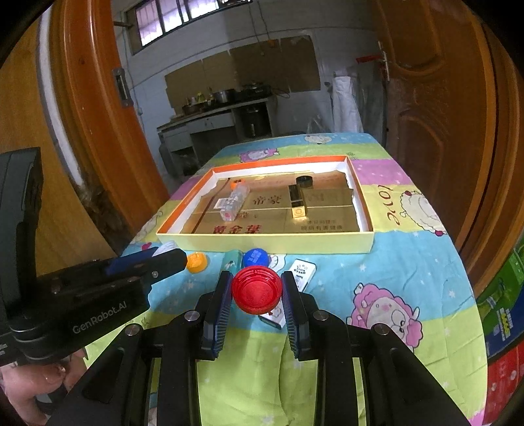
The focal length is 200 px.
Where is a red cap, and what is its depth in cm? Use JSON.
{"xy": [257, 289], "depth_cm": 11.6}
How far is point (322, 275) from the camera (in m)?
0.207
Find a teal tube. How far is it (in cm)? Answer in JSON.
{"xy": [231, 261], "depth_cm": 24.1}
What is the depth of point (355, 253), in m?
0.217
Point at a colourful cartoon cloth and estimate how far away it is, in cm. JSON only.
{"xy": [377, 295], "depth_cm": 17.0}
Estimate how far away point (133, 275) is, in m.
0.103
